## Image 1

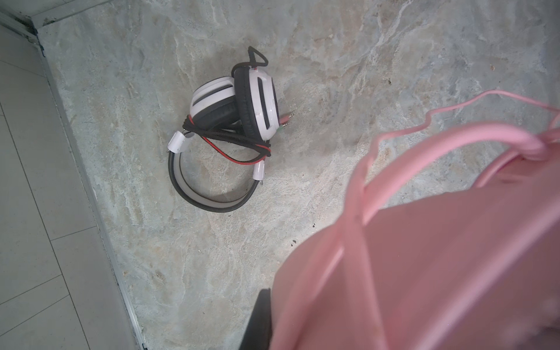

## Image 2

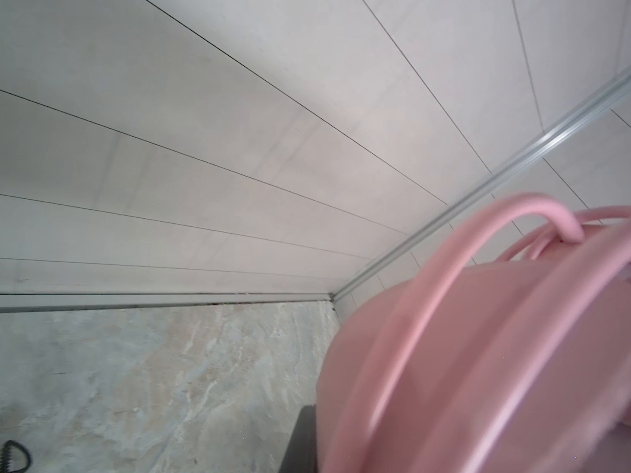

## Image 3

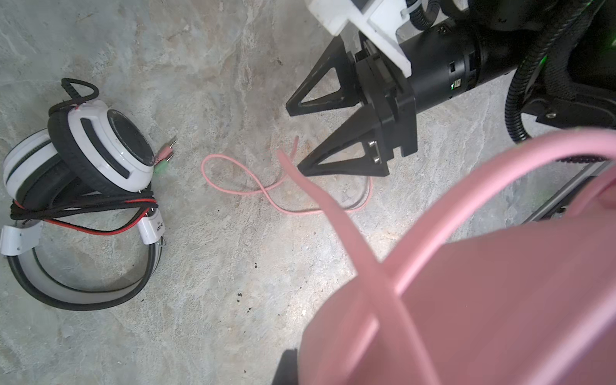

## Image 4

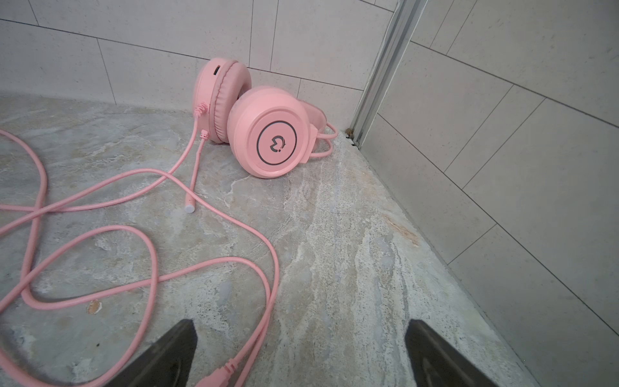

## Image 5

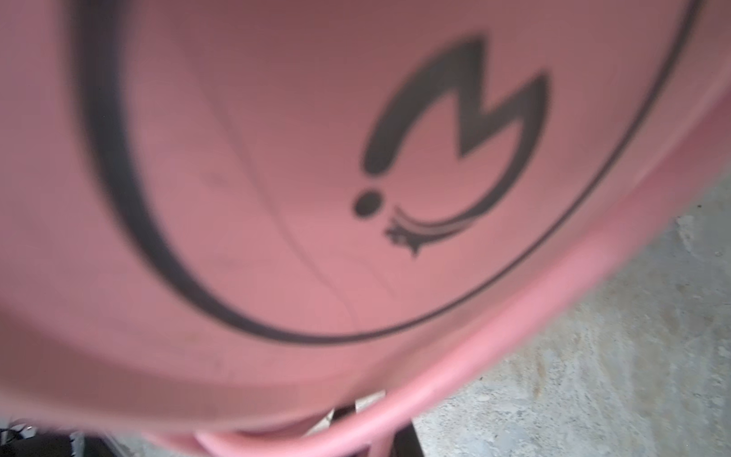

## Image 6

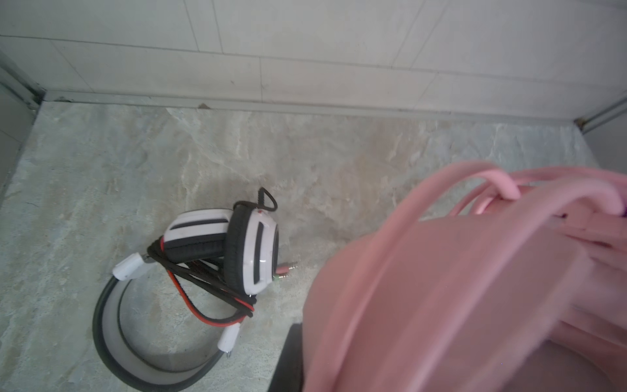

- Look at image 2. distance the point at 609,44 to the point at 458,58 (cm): 31
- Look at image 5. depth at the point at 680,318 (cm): 18
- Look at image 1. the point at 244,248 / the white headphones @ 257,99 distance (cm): 25
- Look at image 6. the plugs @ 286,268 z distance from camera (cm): 32
